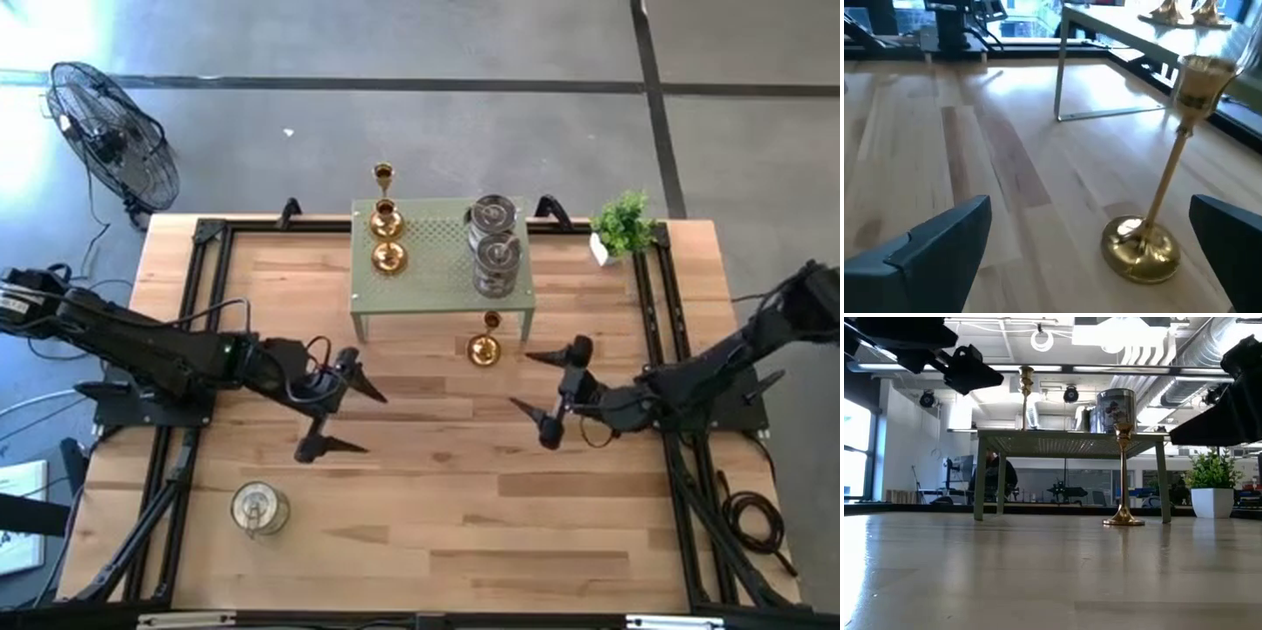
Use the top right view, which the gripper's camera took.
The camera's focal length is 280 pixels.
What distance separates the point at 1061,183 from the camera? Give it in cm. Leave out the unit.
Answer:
29.9
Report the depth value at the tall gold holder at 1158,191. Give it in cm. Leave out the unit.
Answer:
20.0
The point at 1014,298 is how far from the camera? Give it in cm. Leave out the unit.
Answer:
19.6
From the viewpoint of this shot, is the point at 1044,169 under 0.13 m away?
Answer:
Nope.
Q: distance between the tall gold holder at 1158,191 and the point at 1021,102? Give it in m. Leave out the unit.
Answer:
0.310
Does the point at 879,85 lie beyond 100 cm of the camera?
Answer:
Nope.
